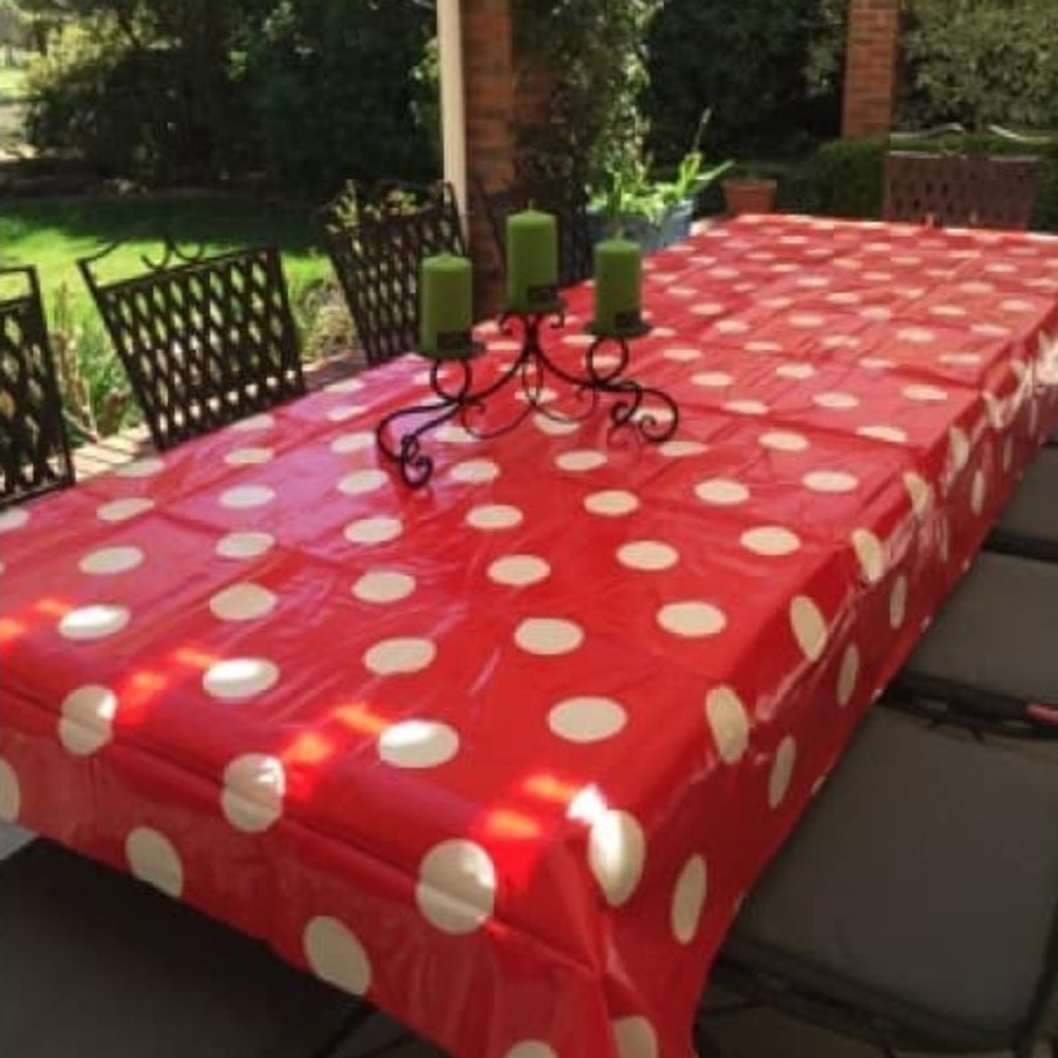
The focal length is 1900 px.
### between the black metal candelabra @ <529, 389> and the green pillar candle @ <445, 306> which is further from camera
The black metal candelabra lies farther out.

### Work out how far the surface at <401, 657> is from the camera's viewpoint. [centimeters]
Somewhere near 228.1 cm.

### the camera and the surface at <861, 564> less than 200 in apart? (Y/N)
Y

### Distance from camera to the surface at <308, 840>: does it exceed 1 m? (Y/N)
Y

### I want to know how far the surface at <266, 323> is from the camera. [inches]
Around 138.1 in.

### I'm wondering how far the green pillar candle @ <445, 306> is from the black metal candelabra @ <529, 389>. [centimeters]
Approximately 48.4 cm.

